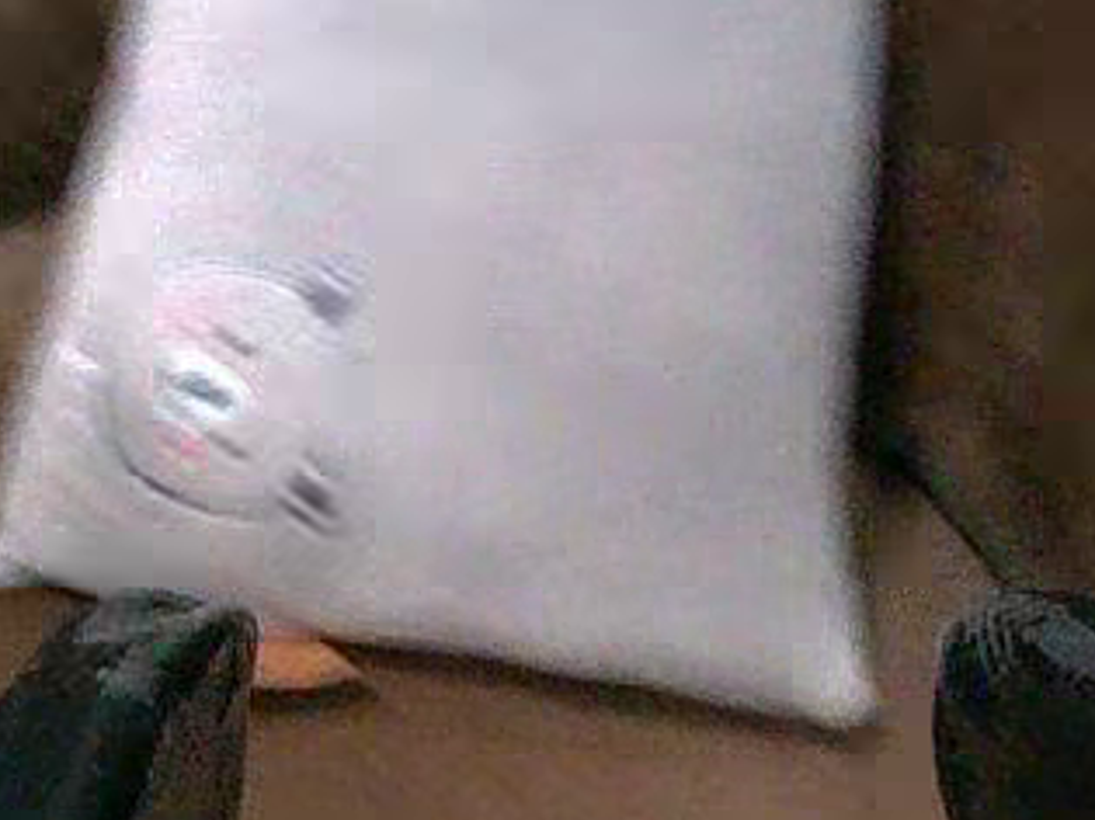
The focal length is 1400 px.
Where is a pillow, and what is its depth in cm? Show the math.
Position in the image: (453, 321)
Edges: (79, 186), (868, 211)
Size in pixels = sqrt((868 - 79)^2 + (211 - 186)^2) = 789 px
Real size: about 23.4 cm
Distance from the camera = focal length * real size / size in pixels = 1400 * 23.4 / 789 = 41.5 cm
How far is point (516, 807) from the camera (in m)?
0.422
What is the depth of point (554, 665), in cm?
43.0
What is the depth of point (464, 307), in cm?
39.7
